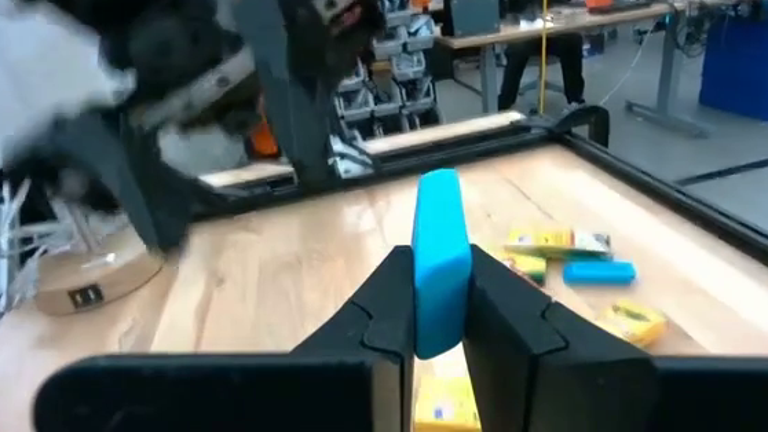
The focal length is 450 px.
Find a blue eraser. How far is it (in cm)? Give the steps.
Pixel: (441, 246)
Edges: (414, 264), (470, 262)
Size in the image = sqrt((470 - 414)^2 + (264 - 262)^2) = 56 px
Actual size ≈ 1.1 cm
Distance from the camera = focal length * actual size / size in the image = 450 * 1.1 / 56 = 8.8 cm
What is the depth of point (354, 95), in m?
2.198
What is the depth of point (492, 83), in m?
2.576
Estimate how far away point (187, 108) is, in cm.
20.3
